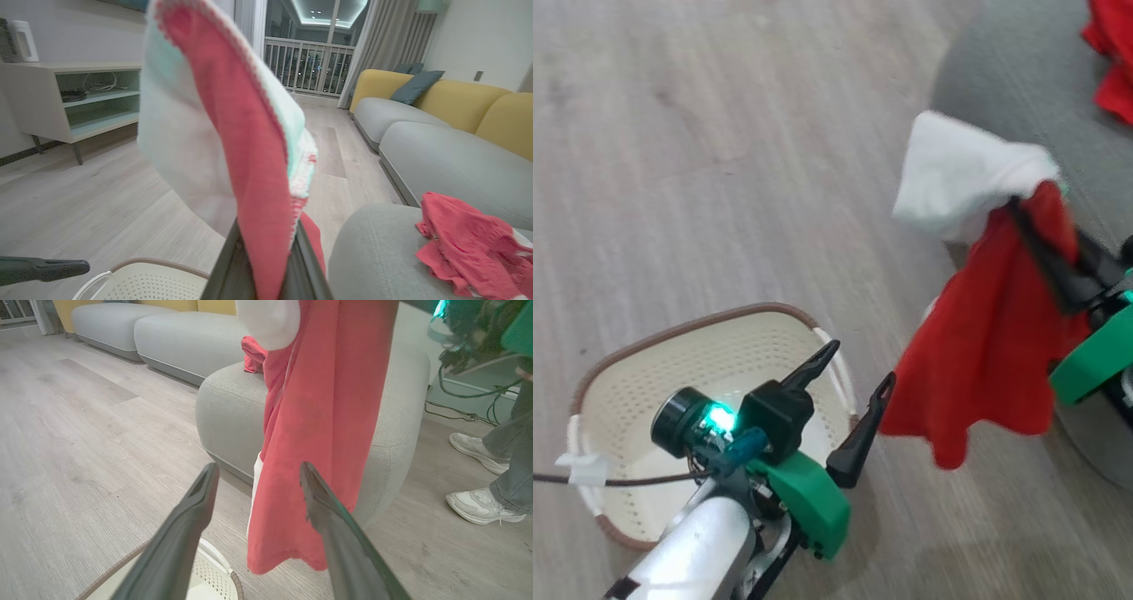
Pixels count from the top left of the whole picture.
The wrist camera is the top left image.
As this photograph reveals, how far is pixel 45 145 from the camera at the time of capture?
1330 mm

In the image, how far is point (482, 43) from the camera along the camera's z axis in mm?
2071

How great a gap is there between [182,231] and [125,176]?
1.860 ft

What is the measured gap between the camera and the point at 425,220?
0.36 metres

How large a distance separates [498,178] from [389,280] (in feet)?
2.42

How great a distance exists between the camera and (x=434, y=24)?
10.484 ft

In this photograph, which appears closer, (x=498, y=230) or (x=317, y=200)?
(x=498, y=230)

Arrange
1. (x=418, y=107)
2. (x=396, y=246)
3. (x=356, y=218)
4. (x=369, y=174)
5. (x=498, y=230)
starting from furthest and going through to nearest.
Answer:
(x=418, y=107) → (x=369, y=174) → (x=356, y=218) → (x=396, y=246) → (x=498, y=230)

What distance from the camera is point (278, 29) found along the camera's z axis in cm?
406.7

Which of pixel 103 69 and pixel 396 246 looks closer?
pixel 396 246

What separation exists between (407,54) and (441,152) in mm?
3326

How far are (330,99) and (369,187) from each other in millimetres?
2973

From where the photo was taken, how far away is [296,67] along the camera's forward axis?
13.479ft

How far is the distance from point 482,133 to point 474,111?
0.614ft

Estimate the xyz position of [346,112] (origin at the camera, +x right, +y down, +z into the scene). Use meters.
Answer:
(1.350, -0.653, 3.498)

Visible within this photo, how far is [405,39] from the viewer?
11.024ft

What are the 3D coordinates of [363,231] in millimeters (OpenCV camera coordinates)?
(215, 179, 461)

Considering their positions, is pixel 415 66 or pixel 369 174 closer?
pixel 369 174

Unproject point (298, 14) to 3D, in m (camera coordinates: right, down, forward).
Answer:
(0.634, -2.730, 4.100)

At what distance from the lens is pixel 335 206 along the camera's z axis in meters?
1.07

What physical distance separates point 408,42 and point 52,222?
4.60 m

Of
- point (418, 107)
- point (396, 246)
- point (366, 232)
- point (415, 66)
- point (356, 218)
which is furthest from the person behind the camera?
point (415, 66)

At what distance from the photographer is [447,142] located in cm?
105.0
